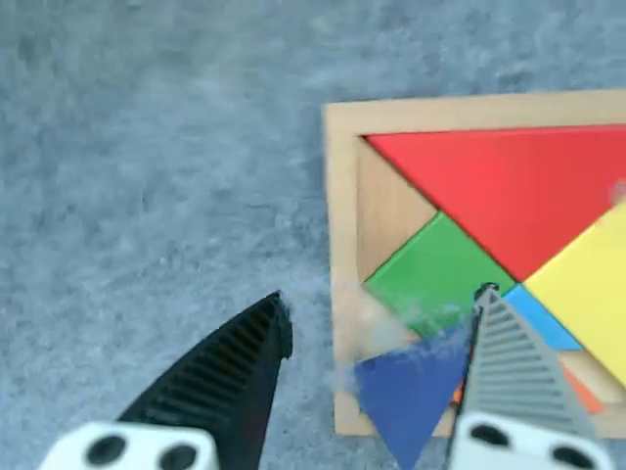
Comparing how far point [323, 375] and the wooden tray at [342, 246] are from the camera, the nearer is the wooden tray at [342, 246].
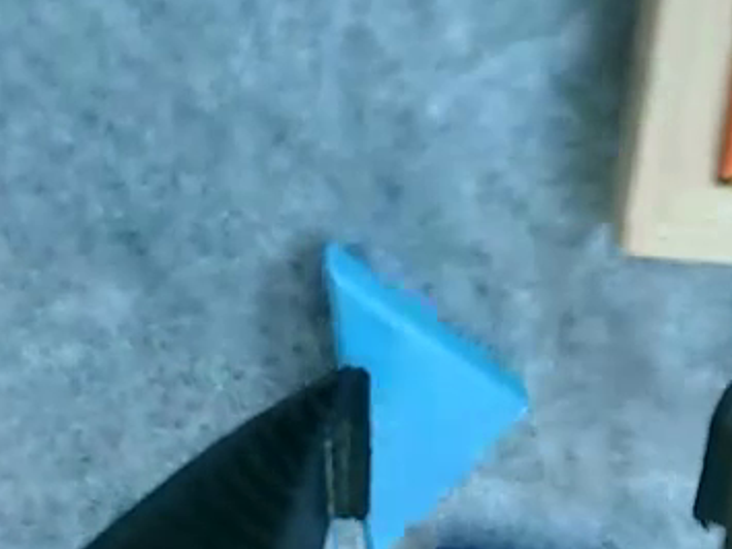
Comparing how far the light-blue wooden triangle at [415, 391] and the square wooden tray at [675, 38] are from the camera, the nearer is the square wooden tray.
